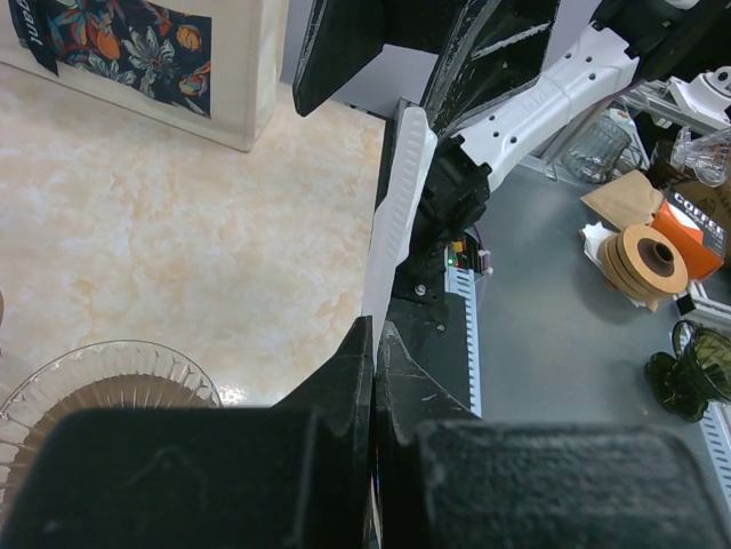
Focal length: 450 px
Query: The point at (109, 94) is how far from the camera?
Result: As far as I can tell, the point at (109, 94) is 0.552 m from the camera.
Query: How far is the point at (306, 243) from me, looking through this camera?
Result: From where the picture was taken, the point at (306, 243) is about 0.544 m away.
Query: Roughly how much farther back than the point at (71, 321) is the point at (706, 387)?
Result: Relative to the camera, the point at (706, 387) is deeper than the point at (71, 321) by 0.148 m.
